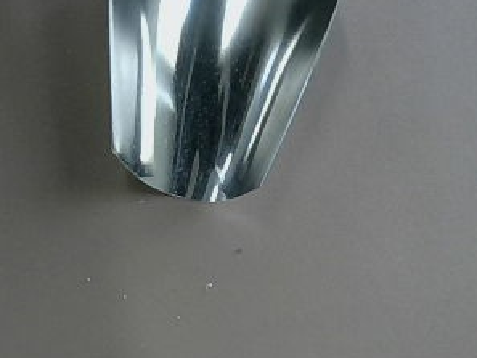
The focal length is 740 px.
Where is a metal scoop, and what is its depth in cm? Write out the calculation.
Position in the image: (219, 16)
Endpoints: (110, 20), (331, 20)
Size in the image = 331 - 110 = 221 px
True size ≈ 9.4 cm
Distance from the camera = focal length × true size / size in the image = 740 × 9.4 / 221 = 31.5 cm
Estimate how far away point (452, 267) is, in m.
0.34
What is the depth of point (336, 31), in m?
0.35
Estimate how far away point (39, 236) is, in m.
0.35
